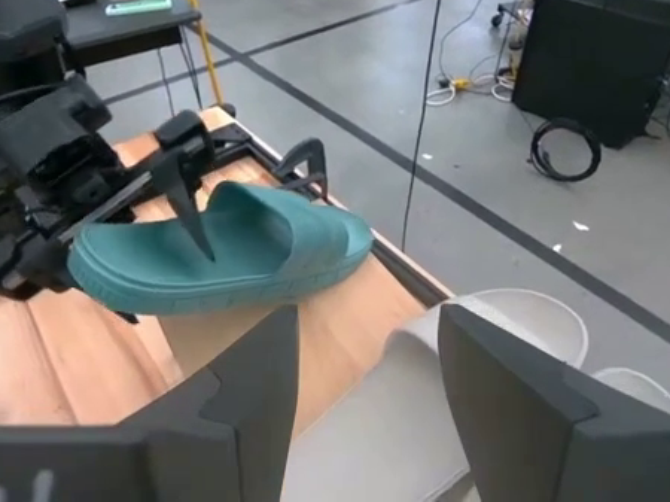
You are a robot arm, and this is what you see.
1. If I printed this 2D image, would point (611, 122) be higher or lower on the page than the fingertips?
Point (611, 122) is higher in the 2D image.
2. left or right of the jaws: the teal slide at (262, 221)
left
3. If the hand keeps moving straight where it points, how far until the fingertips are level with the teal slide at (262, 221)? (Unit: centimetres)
28.6 cm or so.
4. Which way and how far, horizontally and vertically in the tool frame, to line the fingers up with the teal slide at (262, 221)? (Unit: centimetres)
The gripper should go 6.7 cm to the left and 7.2 cm down.
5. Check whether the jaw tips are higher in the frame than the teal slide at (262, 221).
No.
